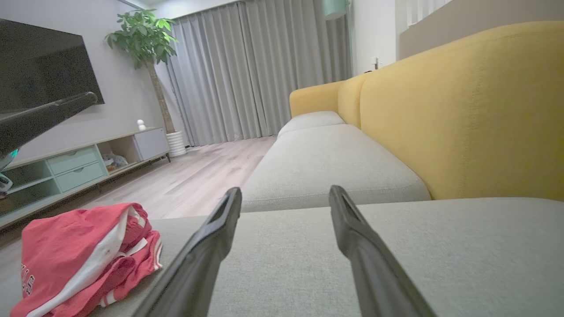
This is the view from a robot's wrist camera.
| estimated 3D distance, the garment at <75, 260> to the potted plant at <148, 53> | 3.46 meters |
| the TV cabinet at <75, 163> distance from lens | 1.78 meters |
| dist the yellow sofa backrest at <463, 110> to the TV cabinet at <75, 163> | 2.51 meters |
| estimated depth of the potted plant at <148, 53> | 2.84 meters |
| the yellow sofa backrest at <463, 110> depth from viewpoint | 0.46 meters |
| farther item, the surface at <119, 84> vs the garment at <75, 260> | The surface at <119, 84> |
| depth reading for the surface at <440, 109> | 0.53 meters |
